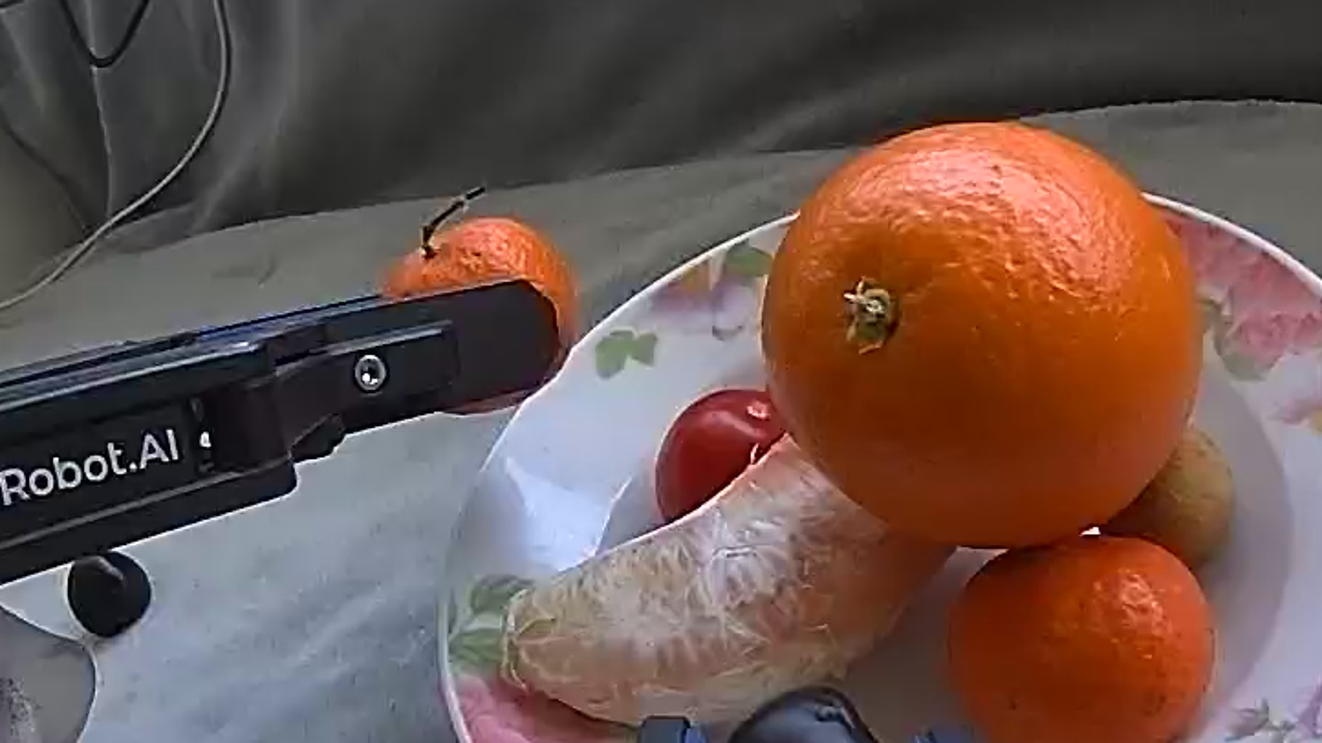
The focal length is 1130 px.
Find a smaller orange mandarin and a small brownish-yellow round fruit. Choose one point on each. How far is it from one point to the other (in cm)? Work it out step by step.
Smaller orange mandarin: at (1081, 648), depth ~ 15.7 cm
Small brownish-yellow round fruit: at (1185, 502), depth ~ 18.3 cm
Offset in the image plane ~ 3.2 cm
Depth offset = 18.3 - 15.7 = 2.6 cm
Distance = sqrt(offset in the image plane**2 + depth offset**2) = sqrt(3.2**2 + 2.6**2) = 4.1 cm
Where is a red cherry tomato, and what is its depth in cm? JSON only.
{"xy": [715, 443], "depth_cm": 21.6}
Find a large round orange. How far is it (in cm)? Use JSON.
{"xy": [984, 333], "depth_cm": 13.9}
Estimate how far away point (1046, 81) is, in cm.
33.3
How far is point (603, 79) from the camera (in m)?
0.38
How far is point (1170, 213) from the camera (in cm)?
22.9
